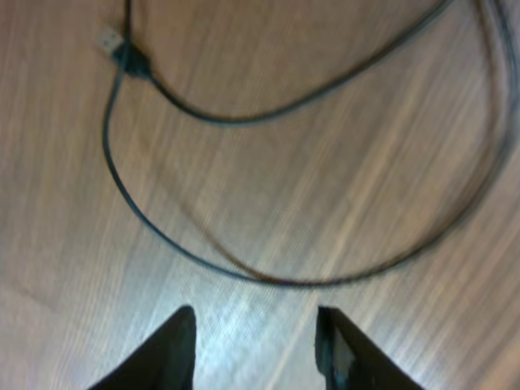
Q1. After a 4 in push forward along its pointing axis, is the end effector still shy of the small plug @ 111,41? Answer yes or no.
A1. Yes

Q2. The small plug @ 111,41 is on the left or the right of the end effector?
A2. Left

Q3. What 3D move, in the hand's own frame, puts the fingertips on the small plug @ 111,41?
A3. Left 3.6 in / up 2.6 in / forward 6.1 in

